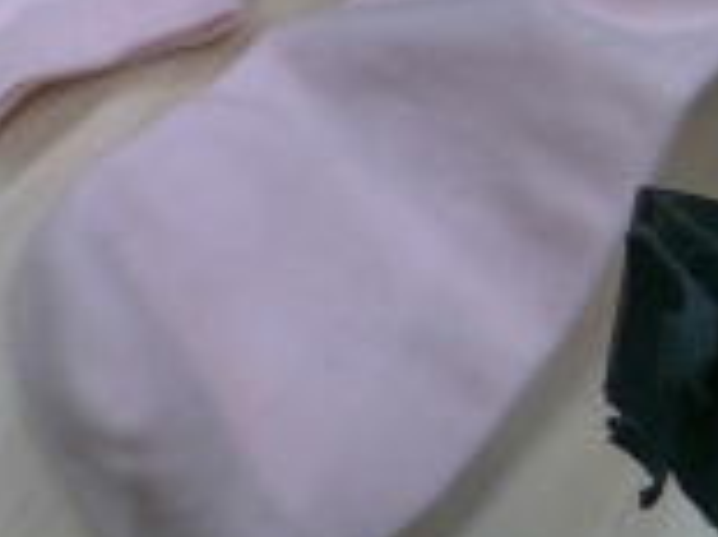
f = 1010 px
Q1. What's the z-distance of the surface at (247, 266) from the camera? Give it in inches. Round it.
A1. 7 inches

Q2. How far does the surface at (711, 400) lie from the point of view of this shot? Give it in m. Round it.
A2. 0.09 metres

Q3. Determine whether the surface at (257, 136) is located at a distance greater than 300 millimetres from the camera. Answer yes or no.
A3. No

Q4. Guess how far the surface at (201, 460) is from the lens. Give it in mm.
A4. 145 millimetres

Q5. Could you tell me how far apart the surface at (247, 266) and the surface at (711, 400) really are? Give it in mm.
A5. 93 millimetres

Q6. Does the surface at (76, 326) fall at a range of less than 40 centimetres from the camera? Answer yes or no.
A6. Yes

